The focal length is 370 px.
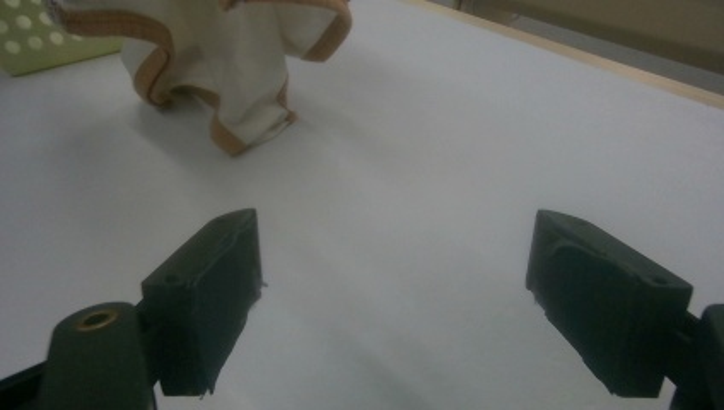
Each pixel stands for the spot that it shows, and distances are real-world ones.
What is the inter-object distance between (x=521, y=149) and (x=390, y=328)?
6.72 inches

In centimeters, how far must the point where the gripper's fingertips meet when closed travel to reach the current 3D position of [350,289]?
7.3

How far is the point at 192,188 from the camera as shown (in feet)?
0.716

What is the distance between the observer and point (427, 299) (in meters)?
0.174

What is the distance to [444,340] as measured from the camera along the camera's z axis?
159 mm

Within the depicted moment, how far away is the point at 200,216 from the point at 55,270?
68 mm

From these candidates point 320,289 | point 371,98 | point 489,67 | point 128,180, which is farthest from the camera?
point 489,67

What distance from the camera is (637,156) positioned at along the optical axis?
0.264 meters

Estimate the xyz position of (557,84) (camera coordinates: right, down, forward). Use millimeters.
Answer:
(181, -111, 341)

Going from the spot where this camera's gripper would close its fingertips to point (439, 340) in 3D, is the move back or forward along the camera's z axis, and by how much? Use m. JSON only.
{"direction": "forward", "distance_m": 0.047}

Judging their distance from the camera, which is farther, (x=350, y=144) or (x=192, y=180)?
(x=350, y=144)

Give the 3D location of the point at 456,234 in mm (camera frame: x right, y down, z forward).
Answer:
(52, 16, 203)

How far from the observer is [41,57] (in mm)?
303

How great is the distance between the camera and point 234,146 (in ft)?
0.775

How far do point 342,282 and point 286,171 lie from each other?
8.9 cm

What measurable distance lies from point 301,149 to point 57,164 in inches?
5.89

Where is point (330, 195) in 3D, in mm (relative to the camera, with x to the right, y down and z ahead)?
(-18, -6, 221)

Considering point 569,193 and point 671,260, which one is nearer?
point 671,260

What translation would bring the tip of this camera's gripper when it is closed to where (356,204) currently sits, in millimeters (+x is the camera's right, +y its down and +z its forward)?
(-12, -7, 104)

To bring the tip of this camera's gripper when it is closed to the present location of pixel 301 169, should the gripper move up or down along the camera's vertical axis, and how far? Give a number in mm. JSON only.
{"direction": "up", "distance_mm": 29}

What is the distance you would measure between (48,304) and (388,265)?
0.153m

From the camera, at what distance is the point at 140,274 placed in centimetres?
17.5

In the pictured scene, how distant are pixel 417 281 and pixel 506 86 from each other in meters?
0.232

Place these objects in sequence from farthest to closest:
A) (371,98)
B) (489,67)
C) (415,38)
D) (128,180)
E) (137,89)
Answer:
(415,38)
(489,67)
(371,98)
(137,89)
(128,180)

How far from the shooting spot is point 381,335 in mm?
160

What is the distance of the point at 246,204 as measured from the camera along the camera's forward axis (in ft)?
0.694

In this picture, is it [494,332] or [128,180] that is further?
[128,180]
